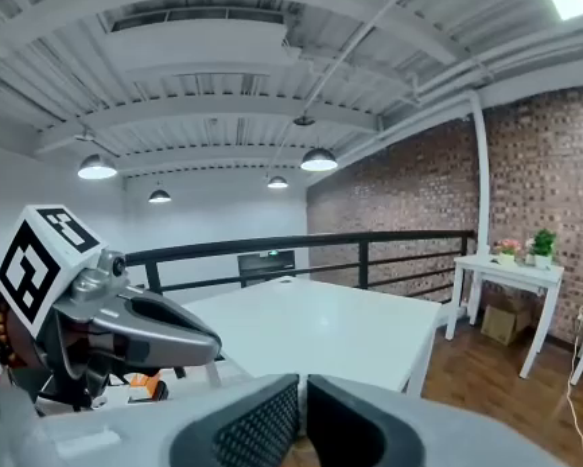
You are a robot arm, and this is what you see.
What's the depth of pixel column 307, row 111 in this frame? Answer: ~9.5 ft
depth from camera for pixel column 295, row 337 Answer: ~1.6 ft
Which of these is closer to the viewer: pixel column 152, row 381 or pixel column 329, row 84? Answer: pixel column 152, row 381
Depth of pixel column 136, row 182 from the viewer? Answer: ~16.0 ft
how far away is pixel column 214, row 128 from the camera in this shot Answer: ~11.5 ft
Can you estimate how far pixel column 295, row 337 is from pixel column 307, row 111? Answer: ~10.5 ft
